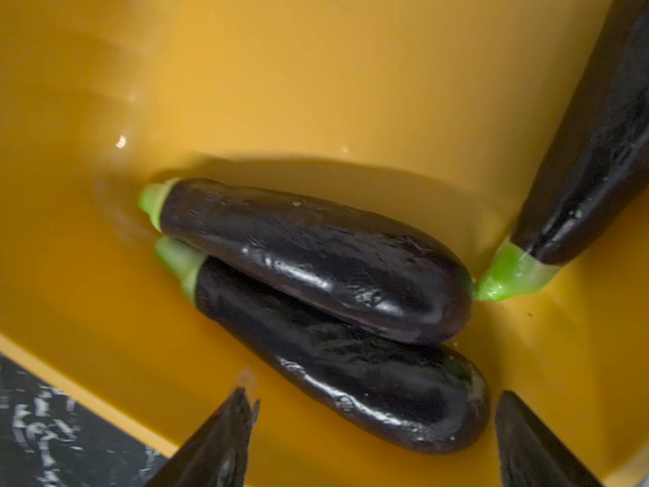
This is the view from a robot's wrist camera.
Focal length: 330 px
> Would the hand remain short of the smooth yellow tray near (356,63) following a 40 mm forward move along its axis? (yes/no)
Yes.
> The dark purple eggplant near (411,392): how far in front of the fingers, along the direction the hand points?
About 22 mm.
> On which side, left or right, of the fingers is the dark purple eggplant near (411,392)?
Right.
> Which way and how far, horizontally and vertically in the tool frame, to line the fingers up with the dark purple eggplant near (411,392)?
14 mm right, 22 mm down.
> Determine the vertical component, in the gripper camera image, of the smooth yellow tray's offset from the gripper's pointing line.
81 mm up.
